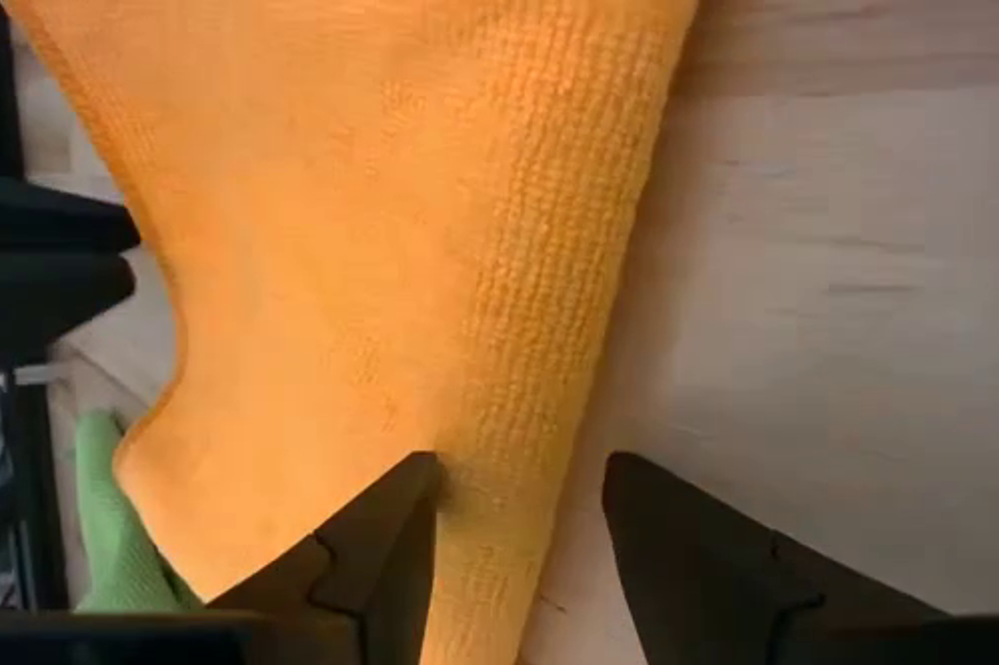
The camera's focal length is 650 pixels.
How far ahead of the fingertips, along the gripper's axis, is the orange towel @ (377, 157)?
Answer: 34 millimeters ahead.
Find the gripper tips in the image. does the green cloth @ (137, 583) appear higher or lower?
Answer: In the image, the green cloth @ (137, 583) appears lower than the gripper tips.
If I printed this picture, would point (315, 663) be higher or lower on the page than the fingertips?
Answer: In the picture, point (315, 663) appears lower than the fingertips.
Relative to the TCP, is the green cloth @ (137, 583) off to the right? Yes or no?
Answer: No
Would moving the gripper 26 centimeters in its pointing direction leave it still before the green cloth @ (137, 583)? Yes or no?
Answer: No
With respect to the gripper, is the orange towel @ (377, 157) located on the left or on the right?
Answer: Should be left.
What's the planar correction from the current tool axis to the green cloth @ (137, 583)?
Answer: You'd move 144 millimeters left and 117 millimeters down.
